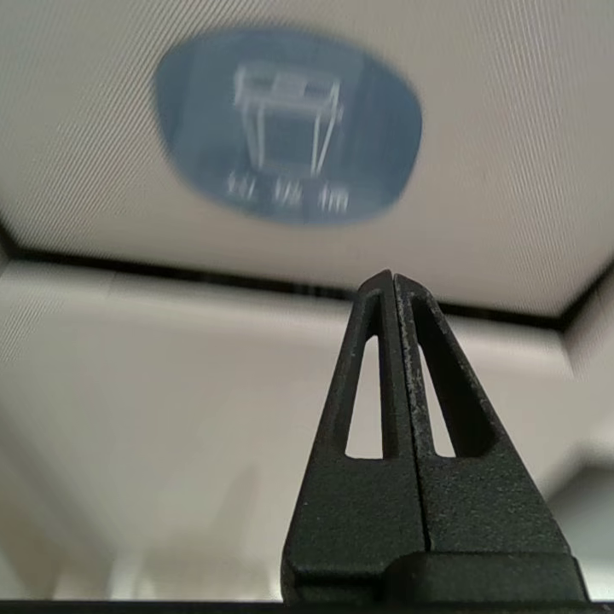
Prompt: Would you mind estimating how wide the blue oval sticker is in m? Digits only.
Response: 0.095

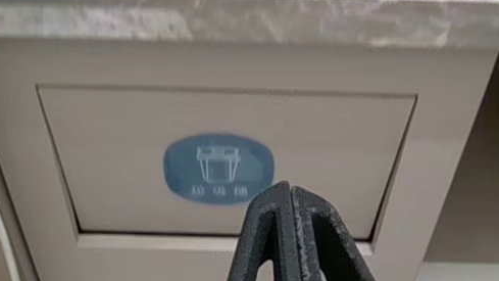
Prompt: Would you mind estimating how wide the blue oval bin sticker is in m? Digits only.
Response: 0.099

